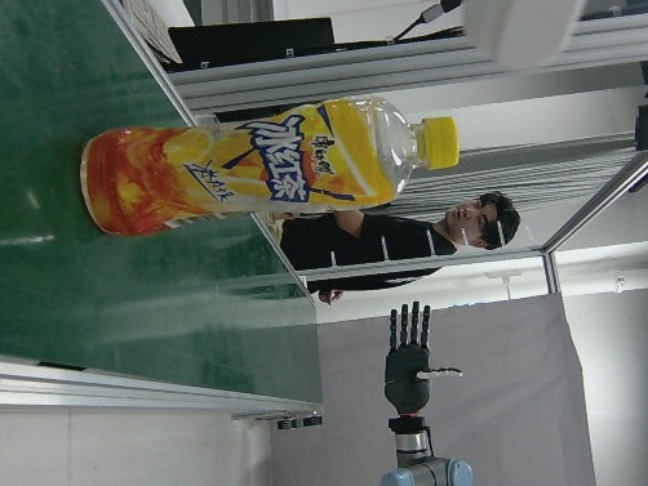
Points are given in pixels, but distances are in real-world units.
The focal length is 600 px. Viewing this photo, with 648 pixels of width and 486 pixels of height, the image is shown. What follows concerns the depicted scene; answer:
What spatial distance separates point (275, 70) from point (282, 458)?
1396 millimetres

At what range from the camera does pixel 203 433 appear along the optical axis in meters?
1.171

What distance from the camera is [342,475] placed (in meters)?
1.769

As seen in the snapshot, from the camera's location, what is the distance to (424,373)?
1.432m

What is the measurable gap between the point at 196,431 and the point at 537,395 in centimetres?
106.8

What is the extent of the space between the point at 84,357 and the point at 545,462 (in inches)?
65.50

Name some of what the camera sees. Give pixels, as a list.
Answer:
- person [386,232]

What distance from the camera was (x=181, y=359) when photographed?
48.9 centimetres

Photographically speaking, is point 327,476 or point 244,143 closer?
point 244,143

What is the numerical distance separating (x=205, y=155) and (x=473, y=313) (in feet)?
5.277

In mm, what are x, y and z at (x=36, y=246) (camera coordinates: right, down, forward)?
(-141, 2, 296)

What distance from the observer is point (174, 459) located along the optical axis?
100.8 cm

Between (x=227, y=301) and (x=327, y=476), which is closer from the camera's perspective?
(x=227, y=301)

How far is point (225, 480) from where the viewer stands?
128.6 centimetres

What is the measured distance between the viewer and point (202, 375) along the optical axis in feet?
1.777

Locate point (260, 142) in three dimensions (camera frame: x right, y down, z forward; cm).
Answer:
(-3.6, -5.7, 33.9)

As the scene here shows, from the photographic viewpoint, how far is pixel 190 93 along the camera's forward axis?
69.0 centimetres

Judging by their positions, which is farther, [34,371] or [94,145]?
[94,145]
